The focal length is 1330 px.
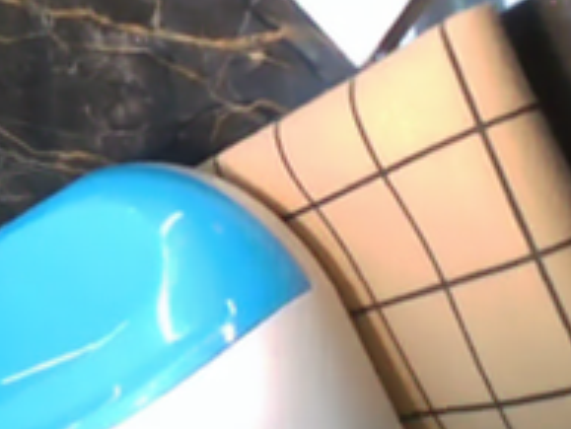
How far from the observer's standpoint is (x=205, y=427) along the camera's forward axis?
264 millimetres

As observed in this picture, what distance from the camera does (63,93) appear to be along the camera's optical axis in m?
0.310

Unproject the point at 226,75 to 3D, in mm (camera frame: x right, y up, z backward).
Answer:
(-13, 29, -282)

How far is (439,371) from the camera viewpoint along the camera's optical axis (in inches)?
10.13

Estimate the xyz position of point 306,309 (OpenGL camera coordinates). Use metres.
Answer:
(0.004, -0.018, -0.259)

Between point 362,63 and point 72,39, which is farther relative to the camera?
point 72,39

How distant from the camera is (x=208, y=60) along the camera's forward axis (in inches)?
11.14

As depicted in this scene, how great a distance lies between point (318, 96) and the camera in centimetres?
26.9

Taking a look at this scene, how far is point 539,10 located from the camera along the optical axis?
0.775ft

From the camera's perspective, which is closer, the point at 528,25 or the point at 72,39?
the point at 528,25

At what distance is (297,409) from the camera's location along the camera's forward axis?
0.259m

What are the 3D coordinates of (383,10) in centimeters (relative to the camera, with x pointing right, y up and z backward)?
(1.8, 3.8, -25.2)

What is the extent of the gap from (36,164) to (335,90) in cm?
10.0

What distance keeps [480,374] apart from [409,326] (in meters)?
0.018

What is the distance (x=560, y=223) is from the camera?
0.747ft

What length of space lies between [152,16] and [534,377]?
0.114 m

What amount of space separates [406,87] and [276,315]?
0.052m

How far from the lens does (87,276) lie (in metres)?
0.279

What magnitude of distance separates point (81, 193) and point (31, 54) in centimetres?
4.9

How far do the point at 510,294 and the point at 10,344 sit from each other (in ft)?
0.385
